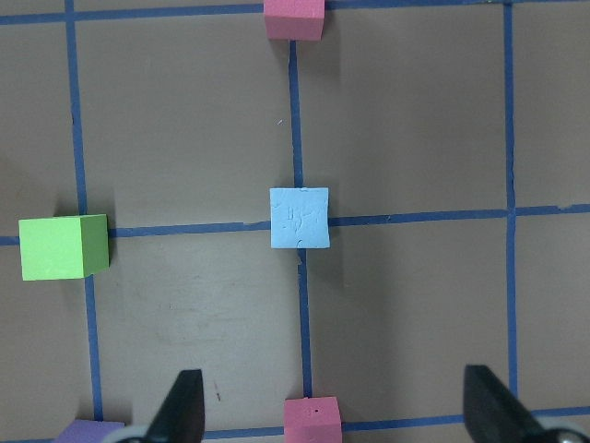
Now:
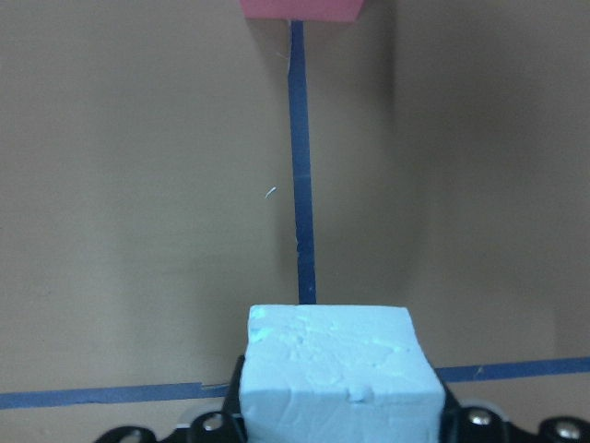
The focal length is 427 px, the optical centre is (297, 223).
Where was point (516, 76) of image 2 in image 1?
[400, 65]
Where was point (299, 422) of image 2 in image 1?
moved
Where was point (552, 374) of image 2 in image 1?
[428, 219]
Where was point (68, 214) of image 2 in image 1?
[180, 133]
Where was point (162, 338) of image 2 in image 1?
[224, 198]
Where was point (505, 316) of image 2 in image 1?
[401, 187]
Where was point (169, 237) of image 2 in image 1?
[229, 145]
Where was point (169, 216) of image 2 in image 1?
[229, 134]
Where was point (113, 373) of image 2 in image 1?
[199, 216]
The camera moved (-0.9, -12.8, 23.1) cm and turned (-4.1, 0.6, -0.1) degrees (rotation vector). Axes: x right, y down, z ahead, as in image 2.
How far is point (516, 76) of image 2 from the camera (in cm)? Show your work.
Match in image 1: (400, 65)
Lens distortion: small
With the camera's turn undone = (400, 65) rotated by (4.1, -0.6, 0.1) degrees = (399, 30)
Shift in x = 399 - 516 = -117 px
Pixels from centre = 399 - 297 = 102 px
Depth = (focal length * move right - pixels from centre * move ahead) / shift = (427 * (-0.9) - 102 * 23.1) / (-117) = (-384.3 - 2356.2) / (-117) = -2740.5 / (-117) = 23.4 cm
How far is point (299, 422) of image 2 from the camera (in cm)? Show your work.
Match in image 1: it moved, so can't triangulate
Depth by eye: about 11.2 cm
